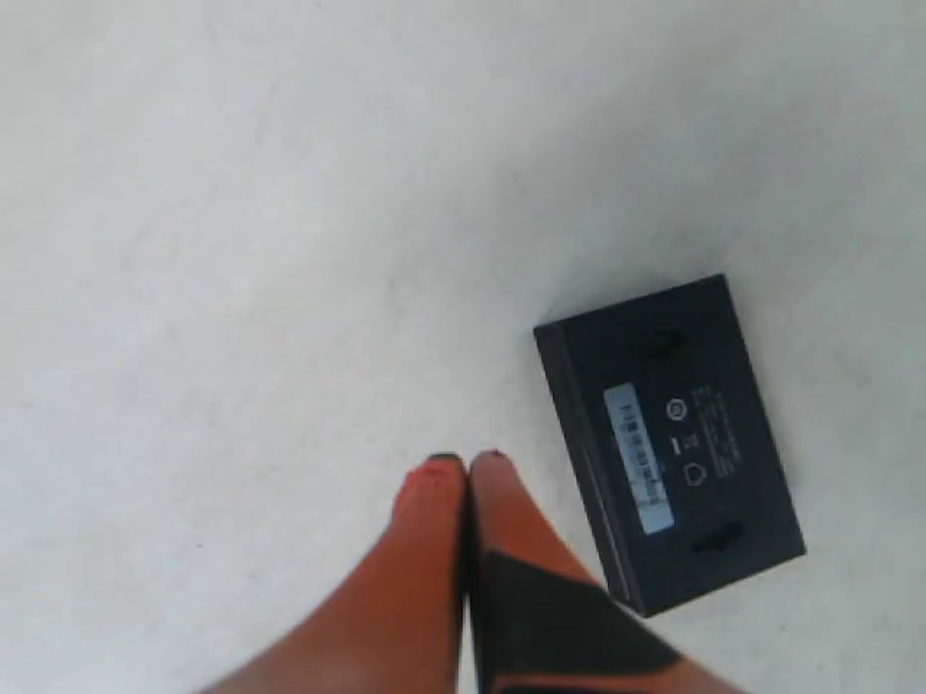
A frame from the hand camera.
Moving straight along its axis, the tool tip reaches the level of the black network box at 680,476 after 2.6 in.
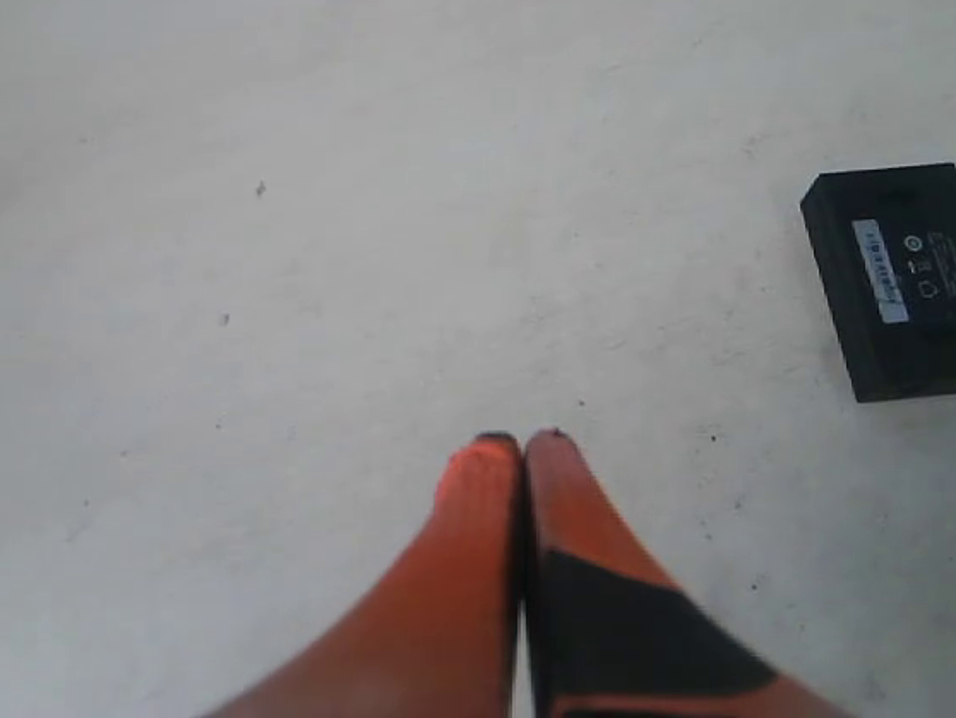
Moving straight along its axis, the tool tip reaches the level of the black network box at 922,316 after 6.6 in.
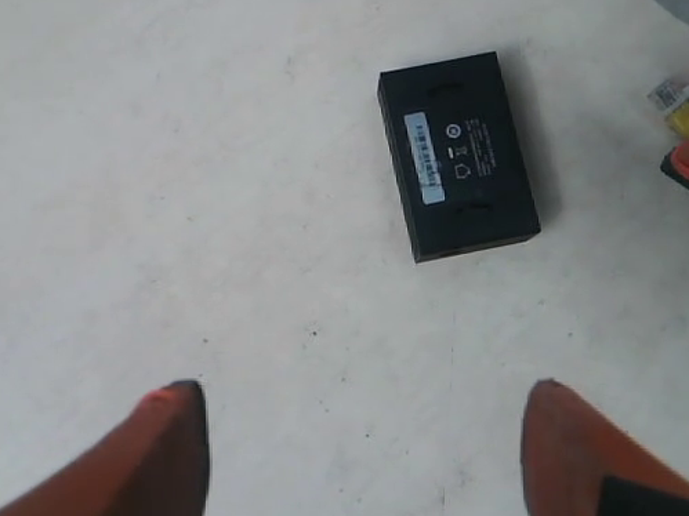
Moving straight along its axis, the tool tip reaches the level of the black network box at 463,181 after 7.0 in.
